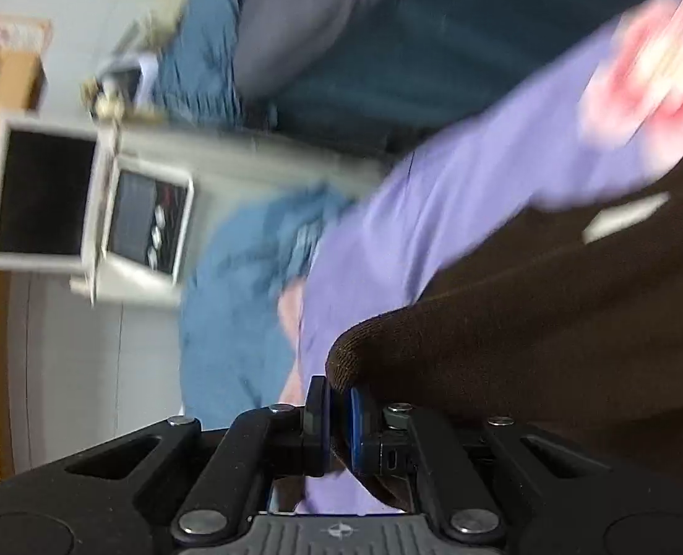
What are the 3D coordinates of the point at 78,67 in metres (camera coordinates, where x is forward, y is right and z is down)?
(1.789, -1.250, -1.003)

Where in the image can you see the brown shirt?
(540,333)

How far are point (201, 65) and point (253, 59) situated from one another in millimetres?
263

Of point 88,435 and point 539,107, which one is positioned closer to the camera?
point 539,107

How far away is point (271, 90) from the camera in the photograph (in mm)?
1181

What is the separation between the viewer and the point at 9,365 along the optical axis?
1.099 metres

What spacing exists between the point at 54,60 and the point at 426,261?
218.6 cm

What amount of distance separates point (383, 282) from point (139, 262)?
644mm

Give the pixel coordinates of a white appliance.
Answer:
(94,208)

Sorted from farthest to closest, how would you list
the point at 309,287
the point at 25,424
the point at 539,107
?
the point at 25,424, the point at 309,287, the point at 539,107

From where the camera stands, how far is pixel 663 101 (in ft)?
0.825

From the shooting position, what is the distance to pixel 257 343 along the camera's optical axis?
28.41 inches

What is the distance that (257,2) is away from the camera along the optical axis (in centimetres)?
117.3

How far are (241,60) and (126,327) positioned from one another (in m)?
0.859

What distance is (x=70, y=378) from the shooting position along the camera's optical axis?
3.949 feet

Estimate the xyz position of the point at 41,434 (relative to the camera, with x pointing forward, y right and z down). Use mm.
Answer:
(1152, -922, 485)

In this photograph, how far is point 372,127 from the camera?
4.459ft

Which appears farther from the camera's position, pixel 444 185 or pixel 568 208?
pixel 444 185

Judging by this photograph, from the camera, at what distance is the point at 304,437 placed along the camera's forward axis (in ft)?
0.312
